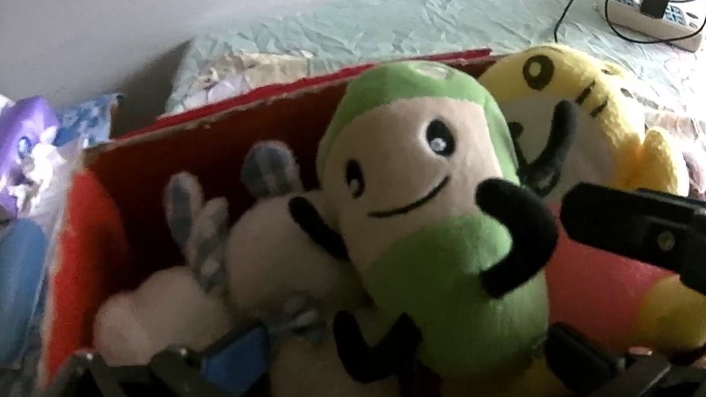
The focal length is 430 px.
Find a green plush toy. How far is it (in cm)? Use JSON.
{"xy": [448, 244], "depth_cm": 13.6}
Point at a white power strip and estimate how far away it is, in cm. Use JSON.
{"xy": [679, 22], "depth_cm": 49.3}
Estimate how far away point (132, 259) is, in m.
0.223
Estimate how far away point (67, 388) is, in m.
0.063
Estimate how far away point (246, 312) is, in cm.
17.0
